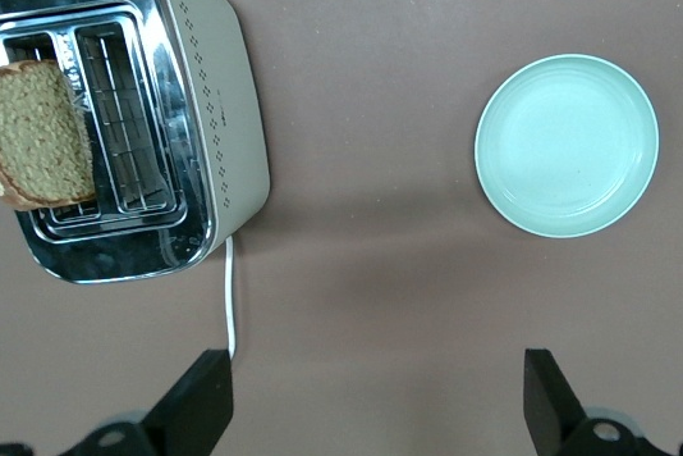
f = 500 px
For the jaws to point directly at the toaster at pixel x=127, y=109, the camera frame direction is up.
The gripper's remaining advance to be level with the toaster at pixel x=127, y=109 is two hundred forty-four millimetres.
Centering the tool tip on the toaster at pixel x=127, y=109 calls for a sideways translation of two hundred twenty-one millimetres to the left.
